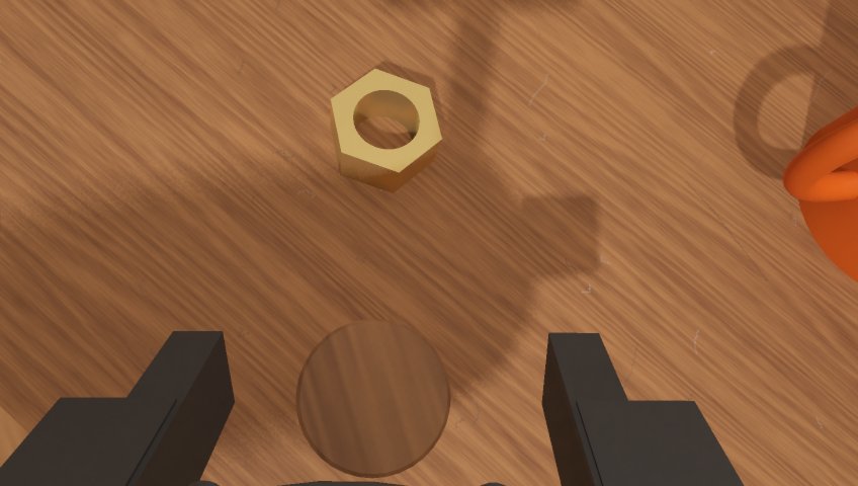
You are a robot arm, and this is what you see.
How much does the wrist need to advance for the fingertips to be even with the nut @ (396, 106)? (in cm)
9.5 centimeters.

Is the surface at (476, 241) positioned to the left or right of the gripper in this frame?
Right.

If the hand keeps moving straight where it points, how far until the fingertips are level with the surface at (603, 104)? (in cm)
12.1 centimeters.

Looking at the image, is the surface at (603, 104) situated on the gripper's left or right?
Right.

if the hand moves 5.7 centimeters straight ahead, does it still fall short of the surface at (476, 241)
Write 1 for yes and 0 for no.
1

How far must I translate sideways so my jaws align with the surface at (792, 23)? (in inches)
6.3 inches to the right.

